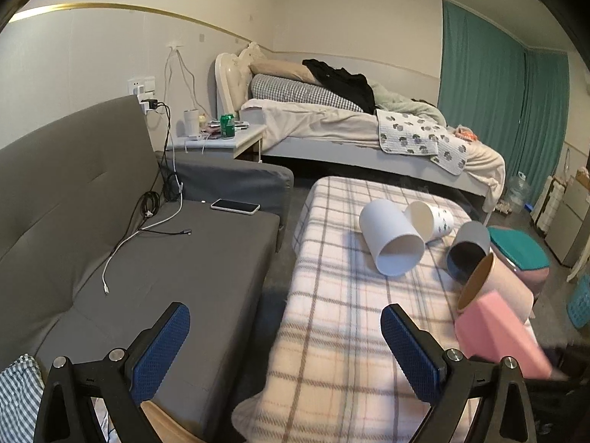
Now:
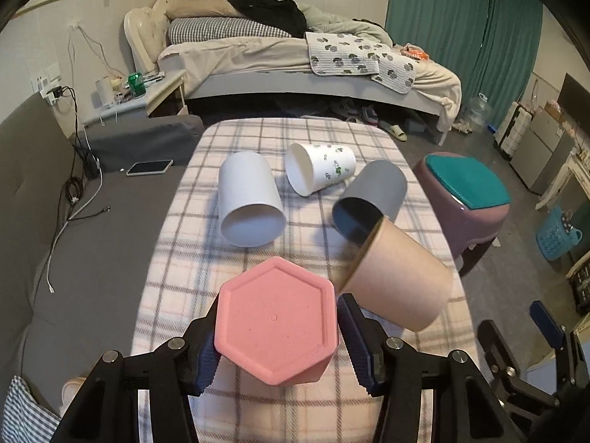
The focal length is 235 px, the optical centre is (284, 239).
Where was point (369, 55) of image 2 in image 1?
[430, 136]
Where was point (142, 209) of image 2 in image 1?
[229, 241]
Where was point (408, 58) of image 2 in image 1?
[461, 140]
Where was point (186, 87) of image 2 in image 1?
[264, 142]
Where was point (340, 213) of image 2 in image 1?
[449, 257]
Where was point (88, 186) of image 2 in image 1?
[165, 206]
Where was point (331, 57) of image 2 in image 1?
[398, 135]
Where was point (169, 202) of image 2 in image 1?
[258, 241]
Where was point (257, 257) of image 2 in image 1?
[395, 284]
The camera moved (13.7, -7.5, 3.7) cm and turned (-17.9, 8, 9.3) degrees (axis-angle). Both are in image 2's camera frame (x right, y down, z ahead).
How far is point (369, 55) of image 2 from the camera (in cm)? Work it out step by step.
Match in image 1: (430, 136)
Lens distortion: too large to triangulate
Depth by eye: about 97.1 cm
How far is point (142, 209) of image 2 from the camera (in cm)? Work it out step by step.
Match in image 1: (229, 241)
Lens distortion: too large to triangulate
Depth by eye: about 57.0 cm
